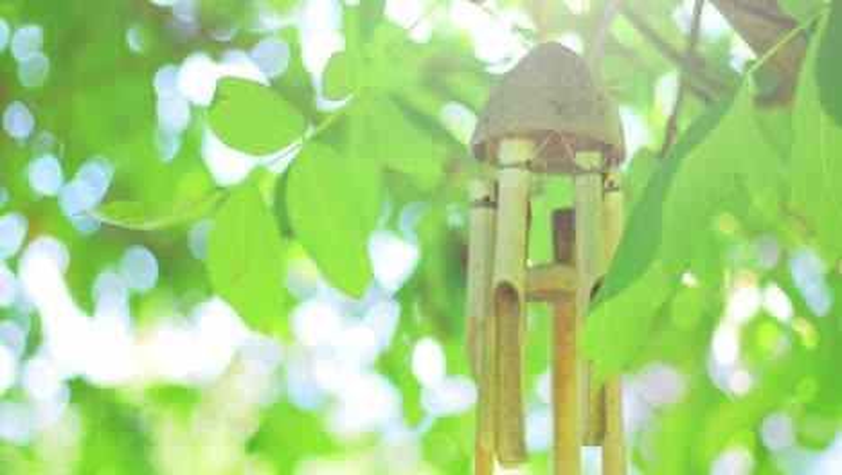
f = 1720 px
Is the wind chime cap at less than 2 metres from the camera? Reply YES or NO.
YES
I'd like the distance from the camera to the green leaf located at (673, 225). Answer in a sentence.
Relative to the camera, the green leaf located at (673, 225) sits at a depth of 1.09 metres.
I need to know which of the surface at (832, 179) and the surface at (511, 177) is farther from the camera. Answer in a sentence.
Measured from the camera, the farther of the surface at (832, 179) and the surface at (511, 177) is the surface at (511, 177).
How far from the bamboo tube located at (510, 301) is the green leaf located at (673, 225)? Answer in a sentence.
The straight-line distance between the green leaf located at (673, 225) and the bamboo tube located at (510, 301) is 0.16 metres.
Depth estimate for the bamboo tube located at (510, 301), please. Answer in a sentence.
The estimated depth of the bamboo tube located at (510, 301) from the camera is 1.21 metres.
